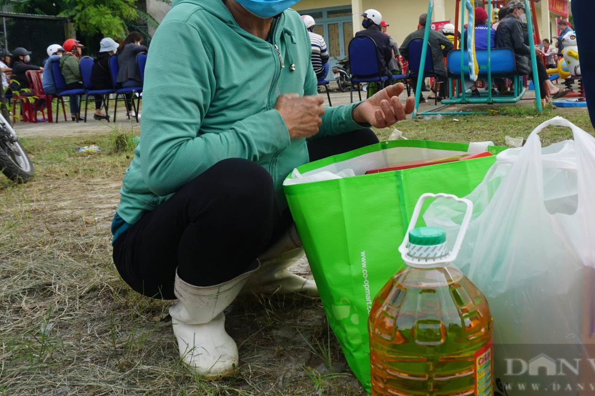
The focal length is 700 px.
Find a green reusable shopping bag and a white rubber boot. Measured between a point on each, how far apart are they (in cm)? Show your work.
Green reusable shopping bag: pixel (367, 223), depth ≈ 126.2 cm
White rubber boot: pixel (207, 325), depth ≈ 146.3 cm
Offset across the image ≈ 41.1 cm
Depth offset = 146.3 - 126.2 = 20.1 cm
Total distance = √(offset across the image² + depth offset²) = √(41.1² + 20.1²) = 45.8 cm
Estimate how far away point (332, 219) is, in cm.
126.5
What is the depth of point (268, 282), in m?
1.79
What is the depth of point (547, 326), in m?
1.06
